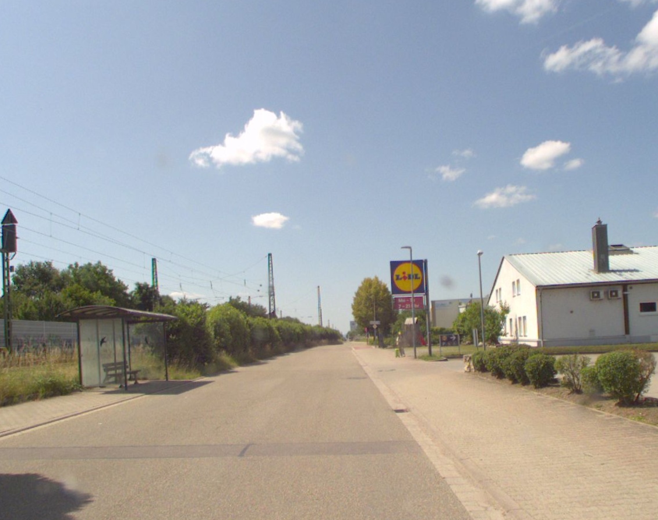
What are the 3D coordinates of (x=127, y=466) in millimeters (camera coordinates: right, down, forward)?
(-2592, 2626, 6975)

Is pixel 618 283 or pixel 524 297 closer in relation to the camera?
pixel 618 283

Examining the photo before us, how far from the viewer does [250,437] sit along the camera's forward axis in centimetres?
896

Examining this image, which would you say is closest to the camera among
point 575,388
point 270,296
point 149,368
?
point 575,388

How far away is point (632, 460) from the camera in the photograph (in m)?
6.13

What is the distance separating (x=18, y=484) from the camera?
6.12 metres

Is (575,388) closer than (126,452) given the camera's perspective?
No

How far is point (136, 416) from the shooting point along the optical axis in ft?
39.0

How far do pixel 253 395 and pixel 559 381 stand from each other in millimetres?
8319

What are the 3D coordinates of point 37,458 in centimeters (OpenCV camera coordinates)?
(-413, 278, 769)

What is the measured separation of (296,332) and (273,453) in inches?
2722

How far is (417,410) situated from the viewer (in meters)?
11.5

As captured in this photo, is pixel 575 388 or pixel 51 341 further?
pixel 51 341

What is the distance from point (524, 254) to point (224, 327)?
2619cm

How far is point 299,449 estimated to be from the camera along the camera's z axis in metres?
7.87

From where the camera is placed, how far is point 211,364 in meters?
26.7

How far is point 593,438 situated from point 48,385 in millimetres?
14313

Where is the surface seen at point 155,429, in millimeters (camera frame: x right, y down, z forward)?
(-3183, 3082, 10033)

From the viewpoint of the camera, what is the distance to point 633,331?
3489 cm

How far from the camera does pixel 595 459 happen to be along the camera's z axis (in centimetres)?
630

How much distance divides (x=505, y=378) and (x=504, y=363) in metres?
0.48

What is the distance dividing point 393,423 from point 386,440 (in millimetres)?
1810

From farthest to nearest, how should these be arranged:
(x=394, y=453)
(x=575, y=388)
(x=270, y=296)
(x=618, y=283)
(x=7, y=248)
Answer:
(x=270, y=296)
(x=618, y=283)
(x=7, y=248)
(x=575, y=388)
(x=394, y=453)
